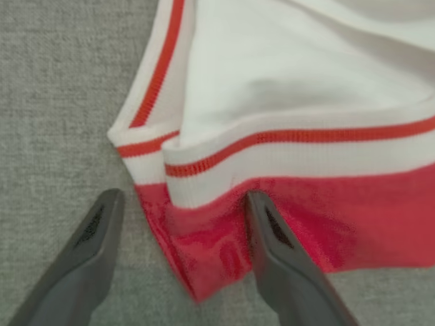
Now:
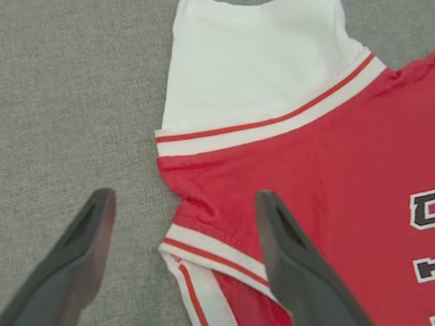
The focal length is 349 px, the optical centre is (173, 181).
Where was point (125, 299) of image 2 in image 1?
[45, 7]
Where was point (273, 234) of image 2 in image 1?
on the gripper
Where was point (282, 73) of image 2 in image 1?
out of view
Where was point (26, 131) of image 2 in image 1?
out of view
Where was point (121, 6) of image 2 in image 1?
out of view
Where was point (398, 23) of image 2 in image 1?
out of view
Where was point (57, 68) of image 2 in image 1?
out of view
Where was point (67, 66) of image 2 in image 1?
out of view
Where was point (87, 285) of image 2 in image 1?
on the gripper
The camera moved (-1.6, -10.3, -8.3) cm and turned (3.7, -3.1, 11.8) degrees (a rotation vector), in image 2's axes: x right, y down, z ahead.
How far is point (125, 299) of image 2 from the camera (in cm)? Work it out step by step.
Same point in image 1: (45, 7)
Lens distortion: small
Without the rotation = (45, 7) rotated by (-3.7, 3.1, -11.8) degrees = (40, 64)
Parallax in y = 64 - 299 = -235 px
Pixels from centre = 64 - 181 = -117 px
Depth = (focal length * move down - pixels from centre * move ahead) / parallax = (349 * (-10.3) - (-117) * (-8.3)) / (-235) = (-3594.7 - 971.1) / (-235) = -4565.8 / (-235) = 19.4 cm
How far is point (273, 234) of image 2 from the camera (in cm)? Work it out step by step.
Same point in image 1: it moves with the camera, so can't triangulate
Depth ≈ 8.9 cm
